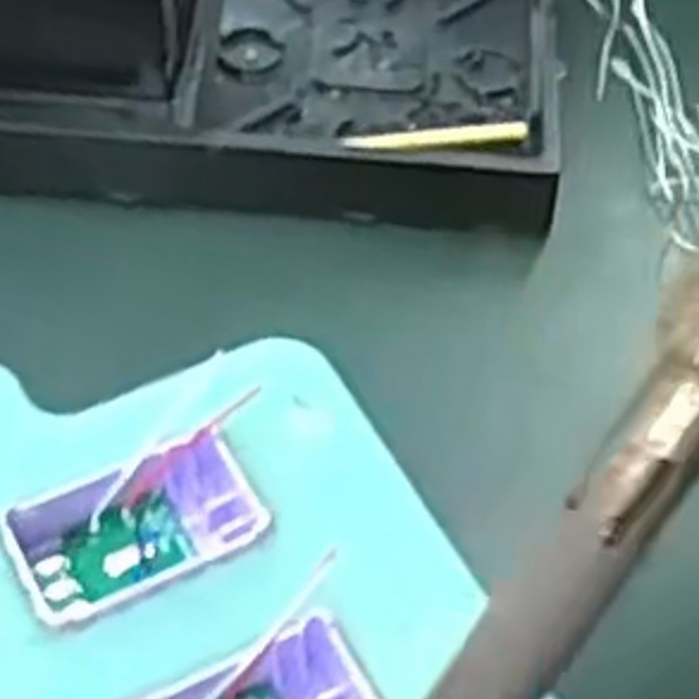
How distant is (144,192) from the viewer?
0.269m

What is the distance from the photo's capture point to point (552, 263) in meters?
0.270

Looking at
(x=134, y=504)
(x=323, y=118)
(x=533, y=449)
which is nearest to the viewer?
(x=134, y=504)

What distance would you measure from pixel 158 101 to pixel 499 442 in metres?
0.085

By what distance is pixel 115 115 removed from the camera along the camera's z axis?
0.863 feet

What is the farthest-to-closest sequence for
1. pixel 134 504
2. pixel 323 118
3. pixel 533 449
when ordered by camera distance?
1. pixel 323 118
2. pixel 533 449
3. pixel 134 504

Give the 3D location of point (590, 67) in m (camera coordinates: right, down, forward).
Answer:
(0.048, -0.056, 0.296)

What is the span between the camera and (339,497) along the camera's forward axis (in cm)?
19.8

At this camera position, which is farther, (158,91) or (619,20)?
(619,20)

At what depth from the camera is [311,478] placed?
200mm

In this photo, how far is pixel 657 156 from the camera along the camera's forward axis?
281mm

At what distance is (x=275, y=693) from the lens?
19.0 cm

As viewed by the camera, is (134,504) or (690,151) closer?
(134,504)

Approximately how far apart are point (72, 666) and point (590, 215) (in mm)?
135

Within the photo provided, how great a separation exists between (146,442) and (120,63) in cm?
9.6

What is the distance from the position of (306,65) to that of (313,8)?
0.017 meters

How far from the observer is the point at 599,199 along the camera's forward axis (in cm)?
27.5

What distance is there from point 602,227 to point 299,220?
55mm

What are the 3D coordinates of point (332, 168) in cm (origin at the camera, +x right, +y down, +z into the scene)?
(-0.3, -3.2, 26.1)

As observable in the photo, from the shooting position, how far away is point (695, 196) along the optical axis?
0.274 m

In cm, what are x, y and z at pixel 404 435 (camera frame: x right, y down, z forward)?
(0.9, 1.4, 25.2)

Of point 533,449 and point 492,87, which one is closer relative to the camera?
point 533,449

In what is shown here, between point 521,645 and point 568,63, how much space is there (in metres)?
0.190
